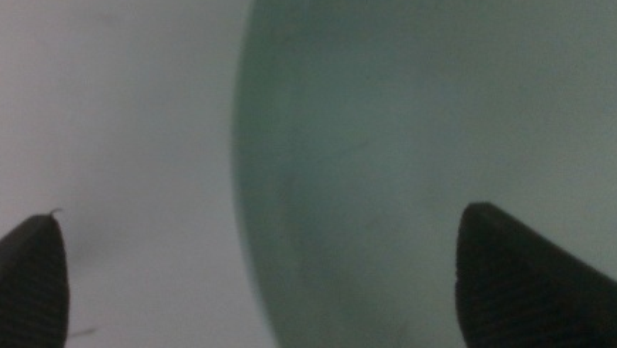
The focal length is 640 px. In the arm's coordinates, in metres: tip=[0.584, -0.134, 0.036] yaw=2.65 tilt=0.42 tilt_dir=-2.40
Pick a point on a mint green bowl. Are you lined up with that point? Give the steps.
Mint green bowl: pixel (468, 71)
Going straight down, the gripper lands at: (251, 229)
Offset right in the picture ≈ 0.051 m
Offset up in the picture ≈ 0.032 m
Picture right, in the arm's axes = (cos(yaw), sin(yaw)) = (cos(2.65), sin(2.65)) = (-0.882, 0.472)
Picture up, in the arm's axes = (-sin(yaw), cos(yaw)) = (-0.472, -0.882)
Move = offset right · picture right + offset up · picture up = 0.051 · (-0.882, 0.472) + 0.032 · (-0.472, -0.882) = (-0.060, -0.004) m
Target = tip + move = (0.584, -0.134) + (-0.060, -0.004) = (0.524, -0.138) m
Distance to move = √((-0.060)² + (-0.004)²) = 0.060 m
Lined up (within 0.02 m)? 0.060 ≥ 0.02, so no
